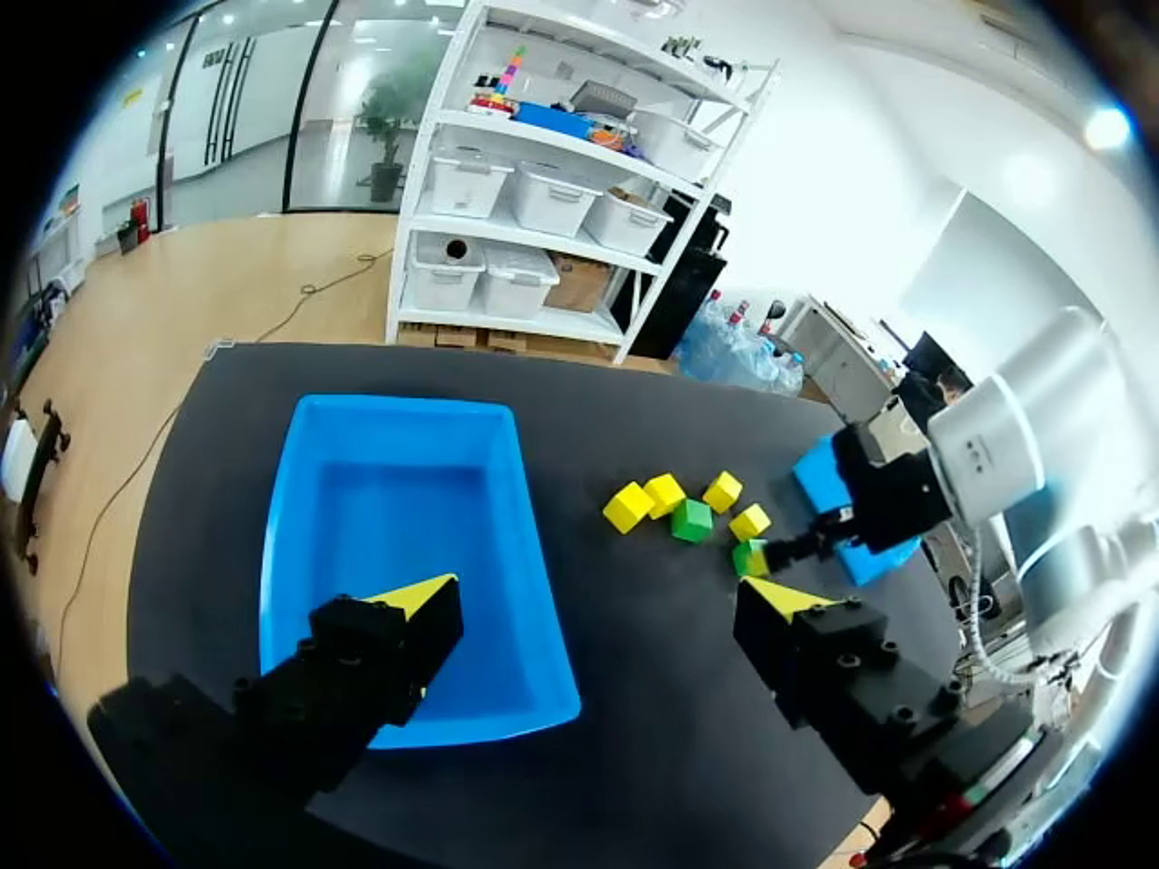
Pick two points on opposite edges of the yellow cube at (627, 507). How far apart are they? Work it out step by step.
True span ≈ 4.1 cm
Edge pixels: (612, 523), (644, 491)
Apparent span = √((644 − 612)² + (523 − 491)²) = 45 px
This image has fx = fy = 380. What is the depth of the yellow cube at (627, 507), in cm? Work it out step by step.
Depth = focal length × true span ÷ apparent span = 380 × 4.1 ÷ 45 = 34.6 cm
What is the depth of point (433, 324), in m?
1.488
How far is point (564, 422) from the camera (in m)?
0.410
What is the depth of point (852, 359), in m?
2.372
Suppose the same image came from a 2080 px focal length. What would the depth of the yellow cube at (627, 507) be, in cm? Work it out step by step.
Depth = focal length × true span ÷ apparent span = 2080 × 4.1 ÷ 45 = 189.5 cm
